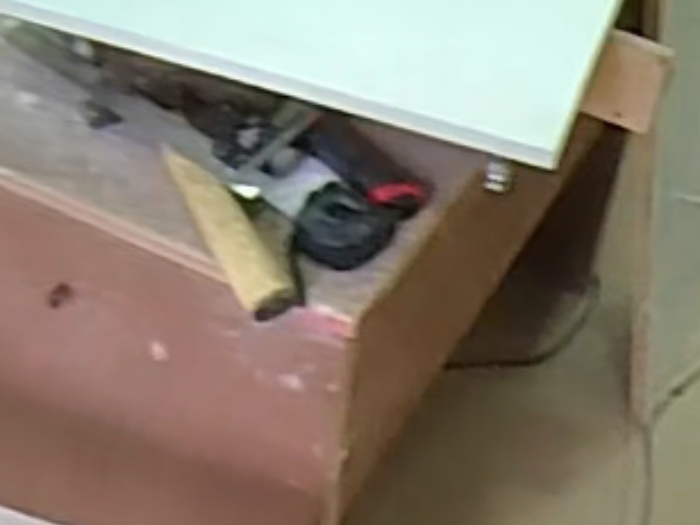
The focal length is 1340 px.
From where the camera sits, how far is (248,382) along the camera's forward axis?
3.684ft

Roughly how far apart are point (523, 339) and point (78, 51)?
0.923 meters

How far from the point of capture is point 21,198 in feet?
3.634

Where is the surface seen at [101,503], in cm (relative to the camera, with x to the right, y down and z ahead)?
(-24.0, 23.3, 137.4)

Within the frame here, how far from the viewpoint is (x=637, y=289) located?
183.6cm

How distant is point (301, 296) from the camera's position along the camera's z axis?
102.0 cm

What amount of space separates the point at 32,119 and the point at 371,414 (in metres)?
0.375

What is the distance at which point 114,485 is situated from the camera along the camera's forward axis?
1342mm

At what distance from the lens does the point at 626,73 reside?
1.142 meters

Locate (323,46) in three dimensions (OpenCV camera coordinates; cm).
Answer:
(-2.2, -17.7, 110.2)

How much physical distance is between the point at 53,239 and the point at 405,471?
810 mm

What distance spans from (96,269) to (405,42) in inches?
12.29

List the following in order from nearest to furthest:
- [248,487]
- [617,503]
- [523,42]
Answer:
[523,42] → [248,487] → [617,503]

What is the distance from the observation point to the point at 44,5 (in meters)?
1.128

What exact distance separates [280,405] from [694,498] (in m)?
0.925

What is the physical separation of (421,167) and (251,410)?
245 mm

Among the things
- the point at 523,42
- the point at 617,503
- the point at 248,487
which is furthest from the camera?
the point at 617,503

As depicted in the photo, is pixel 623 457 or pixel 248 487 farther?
pixel 623 457

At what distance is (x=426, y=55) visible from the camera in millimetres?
1087

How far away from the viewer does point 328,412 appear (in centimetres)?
109.2

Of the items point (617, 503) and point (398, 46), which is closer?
point (398, 46)

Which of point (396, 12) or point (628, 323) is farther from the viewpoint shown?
point (628, 323)

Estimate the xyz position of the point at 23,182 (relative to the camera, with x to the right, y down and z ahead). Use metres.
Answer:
(-0.259, -0.065, 1.106)
